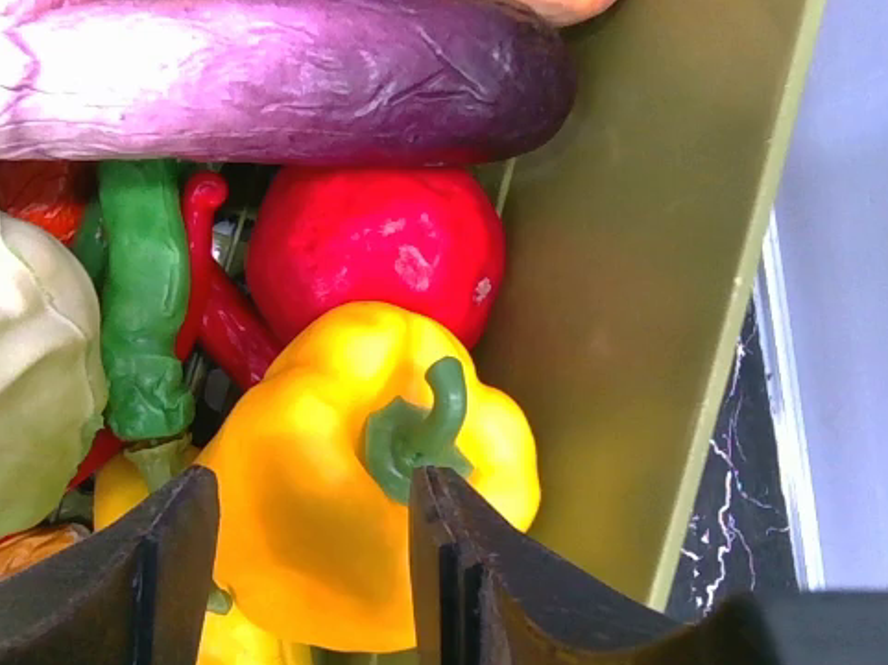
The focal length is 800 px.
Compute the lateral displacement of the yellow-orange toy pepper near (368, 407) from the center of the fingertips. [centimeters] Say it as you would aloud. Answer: Right one centimetre.
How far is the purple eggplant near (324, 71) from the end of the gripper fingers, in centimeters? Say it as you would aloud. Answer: Nine centimetres.
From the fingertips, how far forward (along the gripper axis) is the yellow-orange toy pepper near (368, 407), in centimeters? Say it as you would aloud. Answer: Two centimetres.
